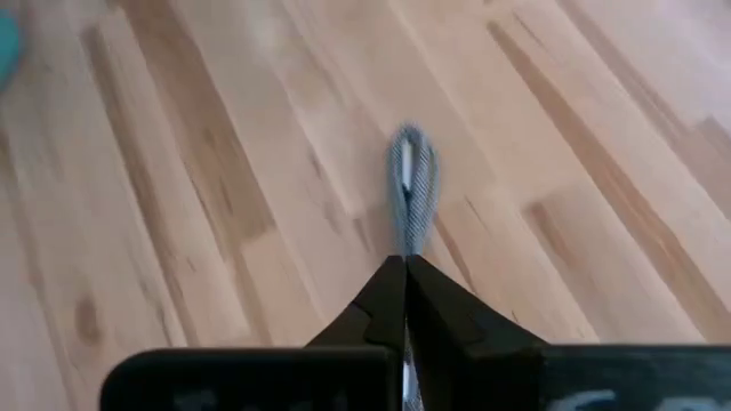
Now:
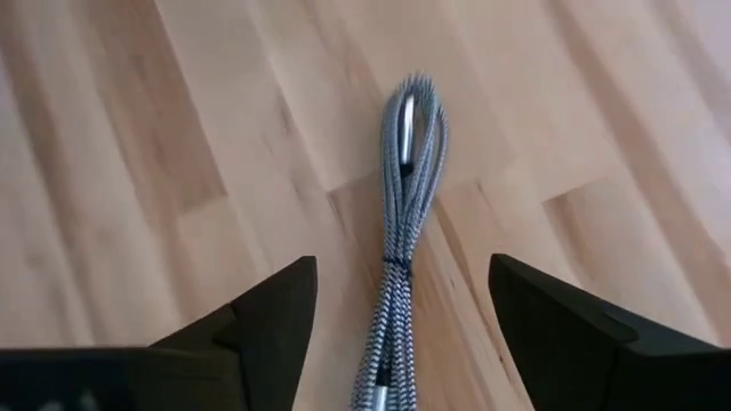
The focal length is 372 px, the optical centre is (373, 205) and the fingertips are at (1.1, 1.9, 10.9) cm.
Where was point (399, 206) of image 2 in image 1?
[406, 221]
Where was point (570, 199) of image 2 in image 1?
[544, 205]
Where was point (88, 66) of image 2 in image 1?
[172, 138]
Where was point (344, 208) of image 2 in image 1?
[365, 229]
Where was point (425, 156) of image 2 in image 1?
[422, 183]
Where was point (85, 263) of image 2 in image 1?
[178, 285]
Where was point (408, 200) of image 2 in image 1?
[413, 215]
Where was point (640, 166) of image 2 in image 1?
[599, 172]
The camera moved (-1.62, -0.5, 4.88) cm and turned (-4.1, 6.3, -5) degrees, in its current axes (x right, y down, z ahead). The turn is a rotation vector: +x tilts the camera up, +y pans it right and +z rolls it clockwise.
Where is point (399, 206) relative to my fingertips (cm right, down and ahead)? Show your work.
Same point in image 1: (406, 221)
Lens distortion: small
Corrected for the turn = (406, 221) rotated by (4.1, -6.3, 5) degrees = (365, 195)
Shift in x = 365 − 399 = -34 px
Pixels from centre = 365 − 373 = -8 px
Depth = (focal length × move right − pixels from centre × move ahead) / shift = (372 × (-1.62) − (-8) × 4.88) / (-34) = (-602.64 − (-39.04)) / (-34) = -563.6 / (-34) = 16.6 cm
Right of the camera = (x − centre x) × depth / focal length = (399 − 373) × 16.6 / 372 = 1.2 cm
Down from the camera = (y − centre y) × depth / focal length = (206 − 205) × 16.6 / 372 = 0.0 cm
Offset = (right, down, depth) − fingertips = (1.2, 0.0, 16.6) − (1.1, 1.9, 10.9) = (0.1, -1.9, 5.7) cm
Between the fingers? no
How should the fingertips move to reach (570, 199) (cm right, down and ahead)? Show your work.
Same point in image 1: (544, 205)
Lens distortion: small
Corrected for the turn = (544, 205) rotated by (4.1, -6.3, 5) degrees = (497, 191)
Shift in x = 497 − 570 = -73 px
Pixels from centre = 497 − 373 = 124 px
Depth = (focal length × move right − pixels from centre × move ahead) / shift = (372 × (-1.62) − 124 × 4.88) / (-73) = (-602.64 − 605.12) / (-73) = -1207.76 / (-73) = 16.5 cm
Right of the camera = (x − centre x) × depth / focal length = (570 − 373) × 16.5 / 372 = 8.7 cm
Down from the camera = (y − centre y) × depth / focal length = (199 − 205) × 16.5 / 372 = -0.3 cm
Offset = (right, down, depth) − fingertips = (8.7, -0.3, 16.5) − (1.1, 1.9, 10.9) = (7.6, -2.2, 5.6) cm
Between the fingers? no
